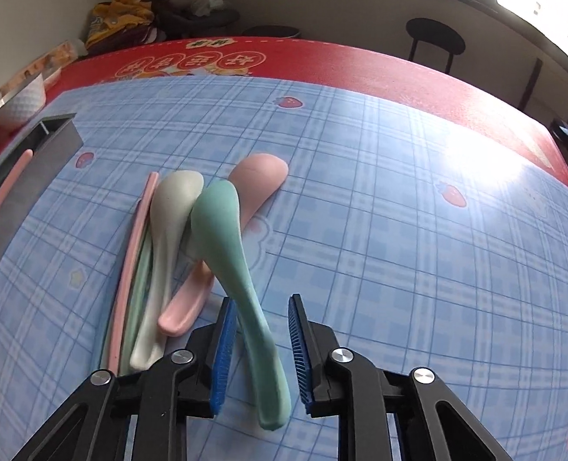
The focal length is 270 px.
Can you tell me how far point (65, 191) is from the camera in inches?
7.60

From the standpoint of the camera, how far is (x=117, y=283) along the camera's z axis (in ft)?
0.475

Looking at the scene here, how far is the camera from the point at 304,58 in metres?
0.342

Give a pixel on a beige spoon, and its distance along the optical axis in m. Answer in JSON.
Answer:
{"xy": [173, 215], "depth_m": 0.157}

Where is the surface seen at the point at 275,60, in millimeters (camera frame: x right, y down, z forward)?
(-6, -247, 334)

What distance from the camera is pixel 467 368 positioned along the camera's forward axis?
11.7cm

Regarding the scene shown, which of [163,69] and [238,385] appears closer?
[238,385]

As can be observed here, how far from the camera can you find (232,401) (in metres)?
0.112

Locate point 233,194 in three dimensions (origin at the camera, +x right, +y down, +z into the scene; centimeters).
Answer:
(-2.9, -2.1, 15.4)

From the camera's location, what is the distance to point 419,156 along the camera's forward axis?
0.709ft

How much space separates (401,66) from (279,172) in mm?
351

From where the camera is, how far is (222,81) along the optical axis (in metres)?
0.295

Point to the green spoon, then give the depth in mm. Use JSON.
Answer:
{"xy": [221, 232], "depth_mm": 139}

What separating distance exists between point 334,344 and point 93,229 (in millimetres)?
188

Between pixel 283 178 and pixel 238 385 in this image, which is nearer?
pixel 238 385

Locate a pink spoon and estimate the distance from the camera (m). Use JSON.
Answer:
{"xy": [260, 176], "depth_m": 0.176}

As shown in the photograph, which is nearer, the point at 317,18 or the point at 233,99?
the point at 233,99

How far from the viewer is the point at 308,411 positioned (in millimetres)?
64

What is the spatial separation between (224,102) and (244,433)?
290 mm

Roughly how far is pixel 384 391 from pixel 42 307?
8.49 inches
